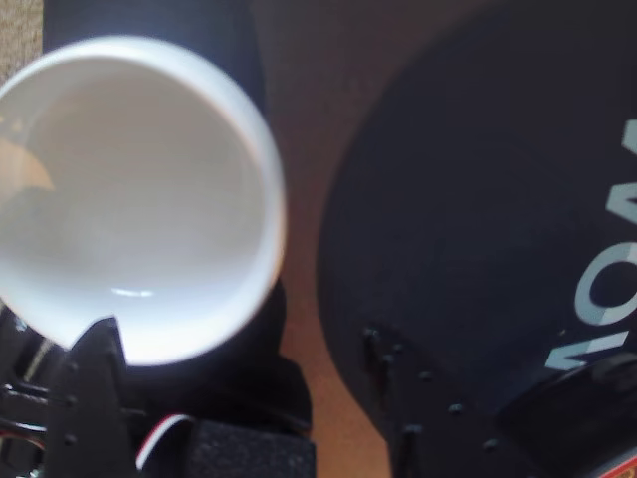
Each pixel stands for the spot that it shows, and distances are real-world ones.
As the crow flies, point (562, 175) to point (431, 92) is 7.1 cm.
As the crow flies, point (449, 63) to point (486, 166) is 4.5 cm.
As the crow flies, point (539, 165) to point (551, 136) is 1.2 cm.
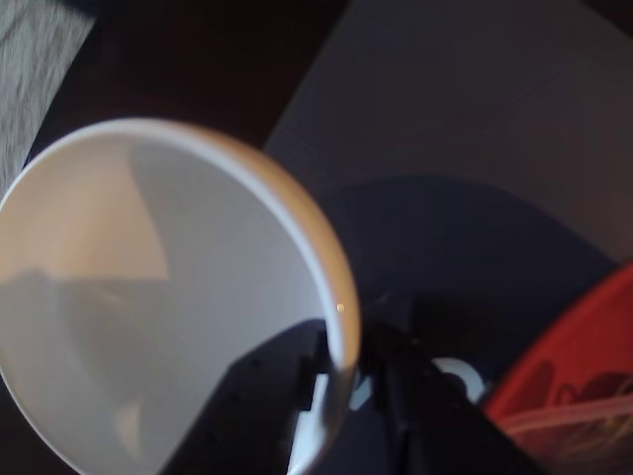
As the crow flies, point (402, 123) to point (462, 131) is 3.0 cm.
